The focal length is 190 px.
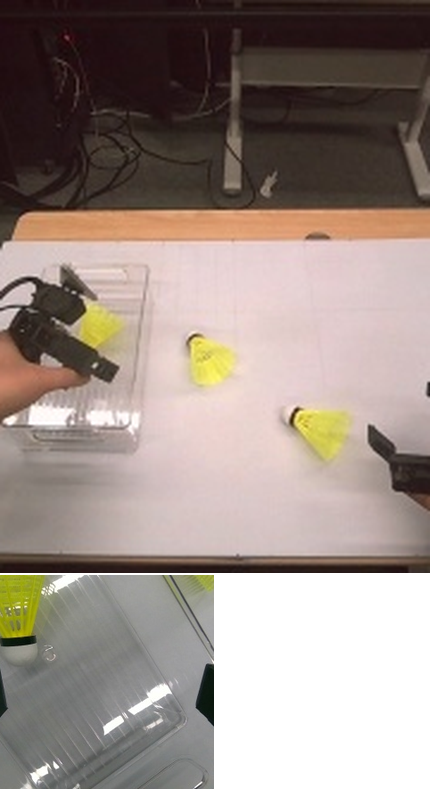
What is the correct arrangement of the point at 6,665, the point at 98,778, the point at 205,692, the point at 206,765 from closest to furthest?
the point at 205,692 < the point at 6,665 < the point at 98,778 < the point at 206,765

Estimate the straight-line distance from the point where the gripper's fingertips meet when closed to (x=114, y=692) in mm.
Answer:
74

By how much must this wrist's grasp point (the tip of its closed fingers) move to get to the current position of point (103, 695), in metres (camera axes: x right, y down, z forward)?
(0.000, 0.017, 0.070)

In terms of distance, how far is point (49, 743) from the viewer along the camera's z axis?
16.9 centimetres

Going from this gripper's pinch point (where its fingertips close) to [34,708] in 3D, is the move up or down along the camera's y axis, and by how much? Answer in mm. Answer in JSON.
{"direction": "down", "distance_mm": 28}

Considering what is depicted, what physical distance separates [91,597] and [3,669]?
99mm

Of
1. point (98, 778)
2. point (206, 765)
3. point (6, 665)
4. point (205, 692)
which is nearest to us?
point (205, 692)

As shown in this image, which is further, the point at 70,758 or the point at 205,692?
the point at 70,758

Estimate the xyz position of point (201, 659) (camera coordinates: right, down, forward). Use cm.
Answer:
(9.1, -2.2, 19.6)

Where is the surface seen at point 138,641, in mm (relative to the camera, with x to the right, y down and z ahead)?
(29, -38, 182)

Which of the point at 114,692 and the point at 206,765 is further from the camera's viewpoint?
the point at 206,765

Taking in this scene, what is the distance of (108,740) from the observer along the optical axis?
0.591ft

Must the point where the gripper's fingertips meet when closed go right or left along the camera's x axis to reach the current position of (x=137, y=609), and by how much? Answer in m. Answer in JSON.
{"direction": "right", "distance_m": 0.032}

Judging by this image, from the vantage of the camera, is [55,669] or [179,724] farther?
[179,724]

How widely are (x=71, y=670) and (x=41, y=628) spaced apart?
0.045m

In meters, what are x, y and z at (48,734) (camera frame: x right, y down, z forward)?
(-0.052, 0.046, 0.168)

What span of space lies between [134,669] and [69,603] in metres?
0.083

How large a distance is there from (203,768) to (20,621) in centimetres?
21.8

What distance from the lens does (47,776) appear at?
0.170m

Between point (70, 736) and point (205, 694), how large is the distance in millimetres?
121

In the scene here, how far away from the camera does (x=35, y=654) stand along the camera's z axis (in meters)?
0.142

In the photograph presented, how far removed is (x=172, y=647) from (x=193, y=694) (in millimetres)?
51

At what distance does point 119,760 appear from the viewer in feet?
0.603

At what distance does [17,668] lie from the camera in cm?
16.0

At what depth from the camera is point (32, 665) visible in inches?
6.41

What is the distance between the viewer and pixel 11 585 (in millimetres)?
115

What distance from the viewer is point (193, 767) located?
20.1cm
